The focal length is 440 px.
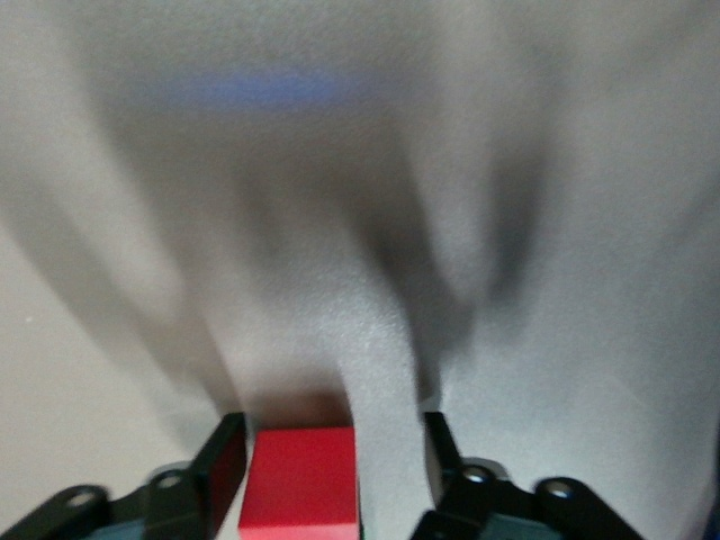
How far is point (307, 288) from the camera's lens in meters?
0.127

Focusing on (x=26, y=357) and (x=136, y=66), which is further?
(x=26, y=357)

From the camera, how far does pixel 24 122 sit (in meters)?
0.101

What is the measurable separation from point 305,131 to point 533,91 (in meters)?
0.055

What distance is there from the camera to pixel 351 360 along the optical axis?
14.2 cm

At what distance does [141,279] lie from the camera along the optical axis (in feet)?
0.404

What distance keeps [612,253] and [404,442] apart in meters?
0.098

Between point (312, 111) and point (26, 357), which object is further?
point (26, 357)

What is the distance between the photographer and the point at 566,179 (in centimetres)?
11.4

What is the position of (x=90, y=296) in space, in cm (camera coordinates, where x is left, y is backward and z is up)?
(7.9, -12.5, -0.7)

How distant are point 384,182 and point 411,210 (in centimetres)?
1.1

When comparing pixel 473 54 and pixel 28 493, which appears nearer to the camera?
pixel 473 54

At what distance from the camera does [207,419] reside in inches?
6.01

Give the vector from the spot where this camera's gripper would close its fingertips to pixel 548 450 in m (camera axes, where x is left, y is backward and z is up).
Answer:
(-0.084, -0.006, -0.011)

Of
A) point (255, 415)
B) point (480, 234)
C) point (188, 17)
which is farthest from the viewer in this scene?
point (255, 415)

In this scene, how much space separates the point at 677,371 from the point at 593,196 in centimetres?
8.2

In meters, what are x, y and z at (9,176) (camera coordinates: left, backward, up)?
(0.087, -0.107, 0.024)

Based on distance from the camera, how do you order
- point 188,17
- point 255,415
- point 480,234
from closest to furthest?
point 188,17
point 480,234
point 255,415

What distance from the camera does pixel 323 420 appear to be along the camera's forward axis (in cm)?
15.5

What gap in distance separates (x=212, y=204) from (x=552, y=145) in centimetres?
8.8

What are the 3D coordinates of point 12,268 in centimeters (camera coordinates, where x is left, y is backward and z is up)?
(9.7, -11.9, 0.1)

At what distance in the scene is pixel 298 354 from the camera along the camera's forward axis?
0.458ft

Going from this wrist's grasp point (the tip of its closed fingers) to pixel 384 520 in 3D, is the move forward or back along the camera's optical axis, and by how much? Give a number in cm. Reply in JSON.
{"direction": "forward", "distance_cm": 2.4}

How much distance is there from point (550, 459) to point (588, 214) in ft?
0.349

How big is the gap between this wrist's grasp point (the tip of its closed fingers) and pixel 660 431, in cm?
12.7

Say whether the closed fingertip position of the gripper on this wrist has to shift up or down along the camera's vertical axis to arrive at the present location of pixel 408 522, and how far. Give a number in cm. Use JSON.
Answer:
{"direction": "down", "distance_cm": 5.0}

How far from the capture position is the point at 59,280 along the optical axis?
0.400ft
